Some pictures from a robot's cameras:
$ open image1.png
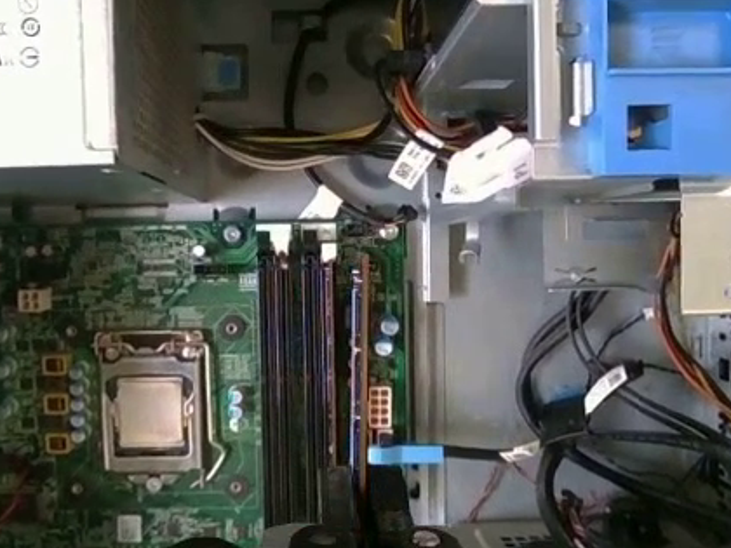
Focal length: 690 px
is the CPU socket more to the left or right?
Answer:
left
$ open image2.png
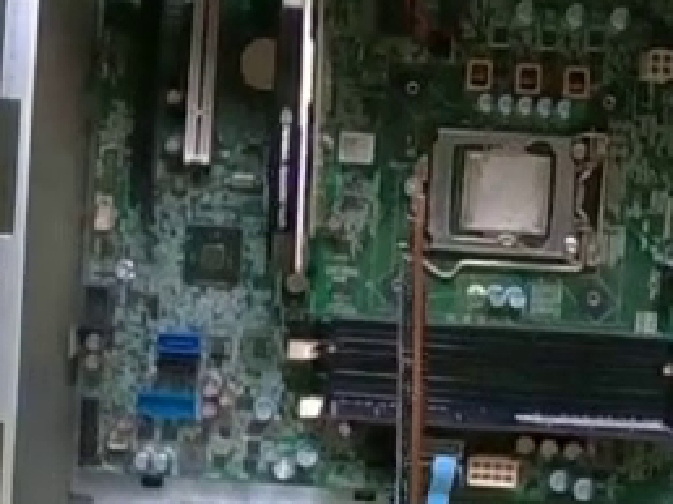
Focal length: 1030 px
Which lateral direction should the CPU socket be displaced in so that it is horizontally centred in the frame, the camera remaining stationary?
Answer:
left
